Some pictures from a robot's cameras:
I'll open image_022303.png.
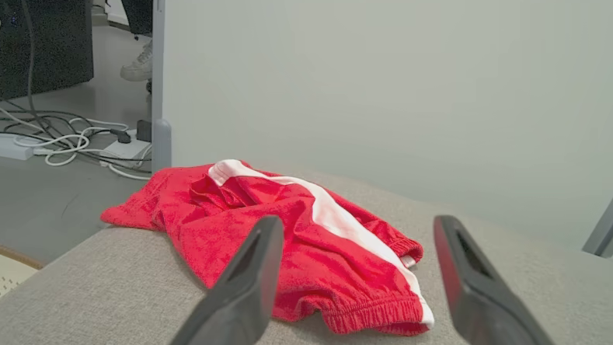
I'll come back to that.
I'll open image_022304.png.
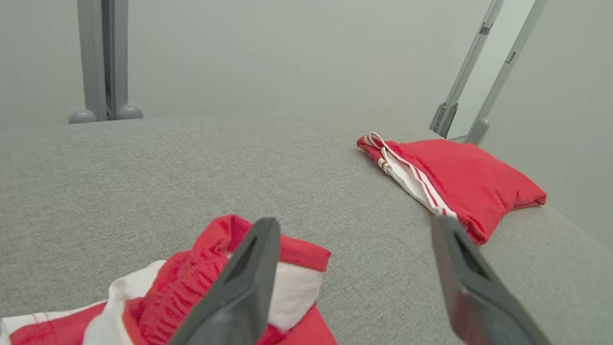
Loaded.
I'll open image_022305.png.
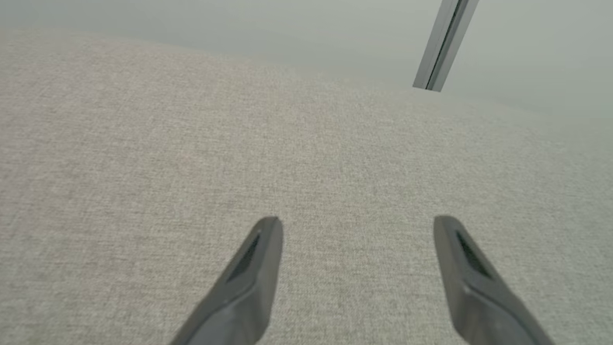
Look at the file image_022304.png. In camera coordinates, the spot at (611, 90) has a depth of 89.5 centimeters.
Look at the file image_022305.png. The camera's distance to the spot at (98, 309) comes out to 15.9 centimeters.
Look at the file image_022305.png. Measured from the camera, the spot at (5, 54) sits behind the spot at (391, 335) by 16.6 centimeters.
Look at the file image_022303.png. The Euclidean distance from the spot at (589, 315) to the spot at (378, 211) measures 24.1 centimeters.
